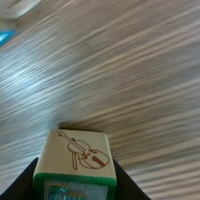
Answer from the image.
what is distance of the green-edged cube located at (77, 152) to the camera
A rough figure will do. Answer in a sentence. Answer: Its depth is about 7 centimeters.
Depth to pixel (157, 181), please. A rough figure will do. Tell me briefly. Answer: Roughly 10 centimeters from the viewpoint.
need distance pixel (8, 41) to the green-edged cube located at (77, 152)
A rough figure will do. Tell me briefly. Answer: Looks like 6 centimeters.
